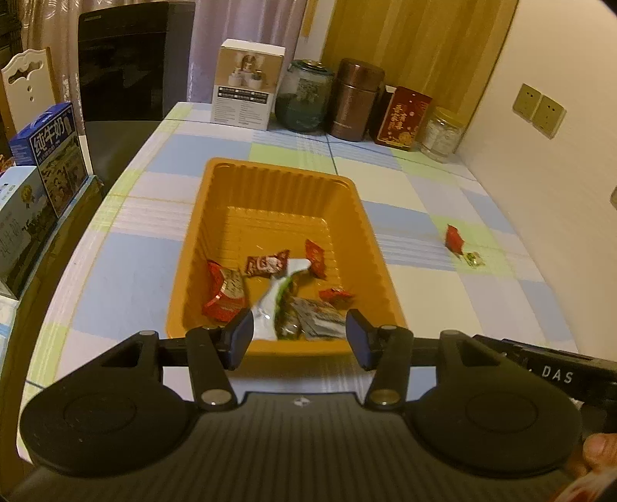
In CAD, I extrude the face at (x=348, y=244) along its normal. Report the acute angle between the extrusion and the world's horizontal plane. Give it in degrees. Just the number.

16

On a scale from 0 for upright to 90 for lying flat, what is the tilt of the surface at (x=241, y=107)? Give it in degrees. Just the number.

0

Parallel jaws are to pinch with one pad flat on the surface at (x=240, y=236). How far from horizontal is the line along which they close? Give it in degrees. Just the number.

87

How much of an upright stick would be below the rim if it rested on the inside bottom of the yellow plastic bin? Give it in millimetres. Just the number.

64

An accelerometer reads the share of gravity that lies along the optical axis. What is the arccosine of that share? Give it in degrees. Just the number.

45

